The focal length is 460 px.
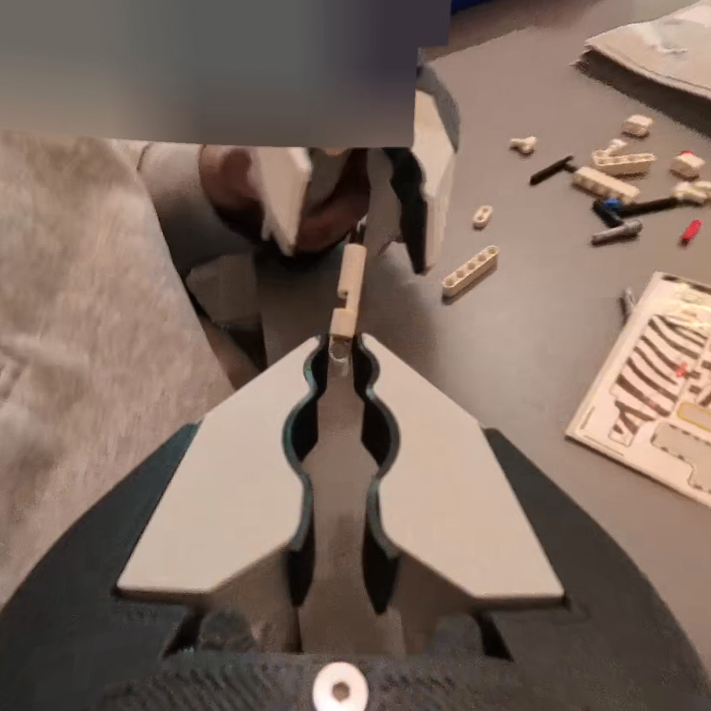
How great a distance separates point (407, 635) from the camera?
16.0cm

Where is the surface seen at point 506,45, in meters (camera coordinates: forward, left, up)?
(0.403, -0.126, 0.260)

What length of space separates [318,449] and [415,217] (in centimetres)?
11.3

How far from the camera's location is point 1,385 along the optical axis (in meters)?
0.170

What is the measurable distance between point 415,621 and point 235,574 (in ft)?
0.103

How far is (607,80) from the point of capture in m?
0.344

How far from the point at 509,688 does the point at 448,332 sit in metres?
0.200

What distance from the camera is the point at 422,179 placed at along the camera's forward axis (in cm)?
16.8

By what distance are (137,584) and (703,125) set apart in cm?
38.2

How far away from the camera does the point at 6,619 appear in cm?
5.7

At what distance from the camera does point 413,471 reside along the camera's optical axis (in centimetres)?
8.3

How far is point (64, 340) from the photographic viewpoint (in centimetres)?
19.8

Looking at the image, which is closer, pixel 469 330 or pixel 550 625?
pixel 550 625

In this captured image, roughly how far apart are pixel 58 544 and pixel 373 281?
22.4cm

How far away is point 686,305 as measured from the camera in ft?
0.726

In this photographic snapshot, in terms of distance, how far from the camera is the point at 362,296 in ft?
0.872

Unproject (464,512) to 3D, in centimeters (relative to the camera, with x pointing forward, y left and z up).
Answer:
(7.5, -1.8, -2.6)

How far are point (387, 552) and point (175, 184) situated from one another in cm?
27.4

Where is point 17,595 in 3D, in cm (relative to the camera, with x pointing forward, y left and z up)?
(6.0, 4.7, -3.3)
